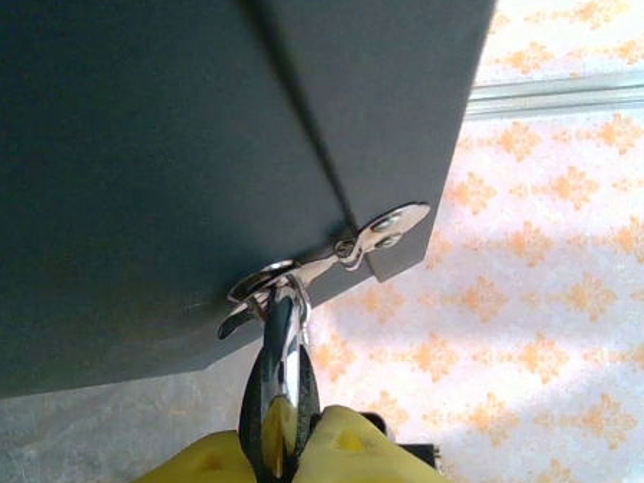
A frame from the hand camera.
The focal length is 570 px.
From the viewpoint of this photo, the padlock at pixel (x=280, y=383) is 8.5 cm away.
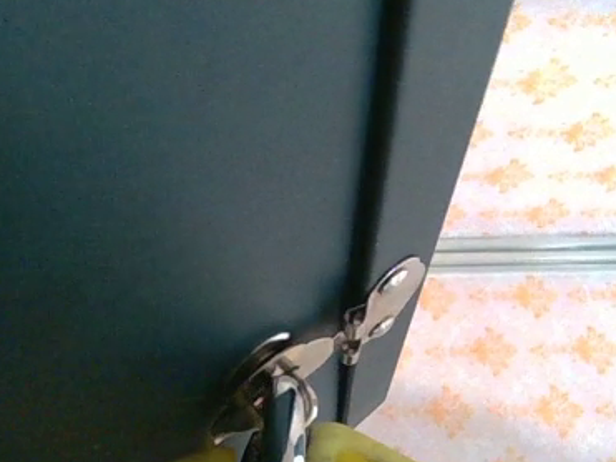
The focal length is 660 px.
From the viewpoint of this photo, point (x=233, y=328) is 8.7 cm away.
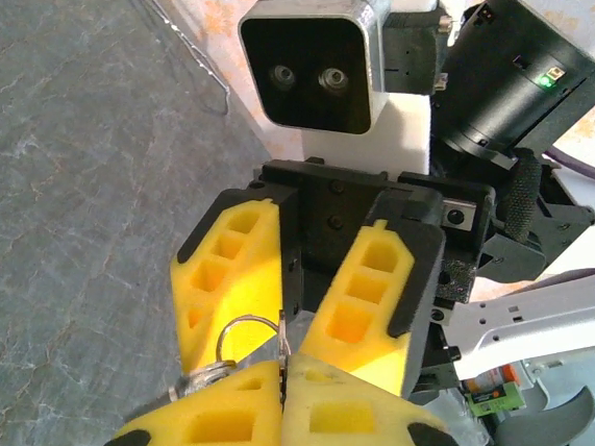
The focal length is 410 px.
From the viewpoint of this photo, the green lamp at pixel (x=548, y=78) is 17.8 cm away.
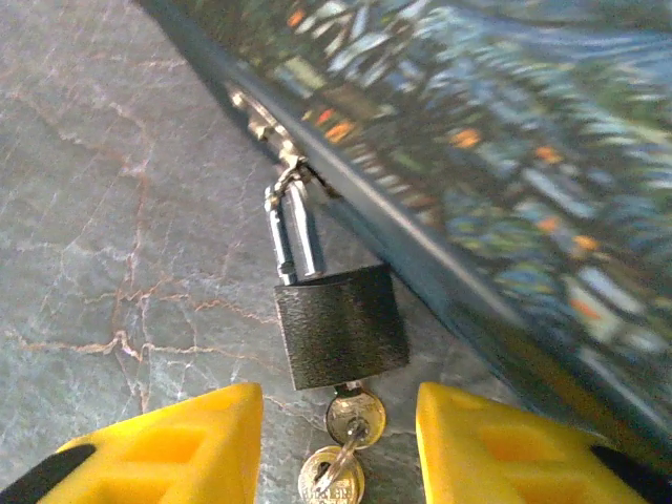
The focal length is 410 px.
From the viewpoint of this photo, the grey table at pixel (x=96, y=210) is 16.1 cm away.
